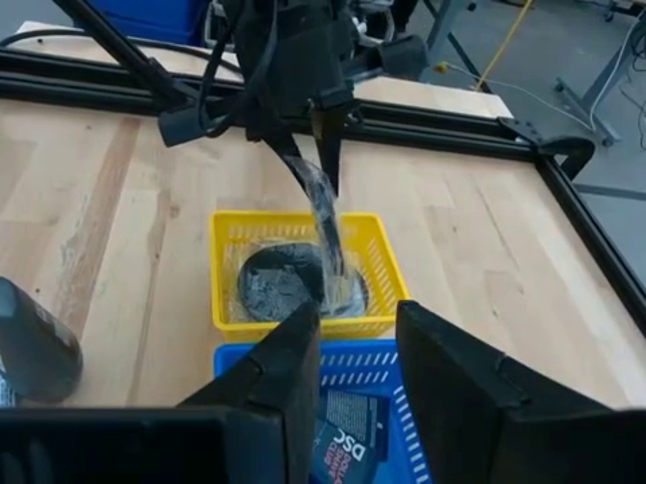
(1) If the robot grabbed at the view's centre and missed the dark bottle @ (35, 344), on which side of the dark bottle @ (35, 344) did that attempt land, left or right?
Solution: right
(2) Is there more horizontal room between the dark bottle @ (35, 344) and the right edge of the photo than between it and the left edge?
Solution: yes
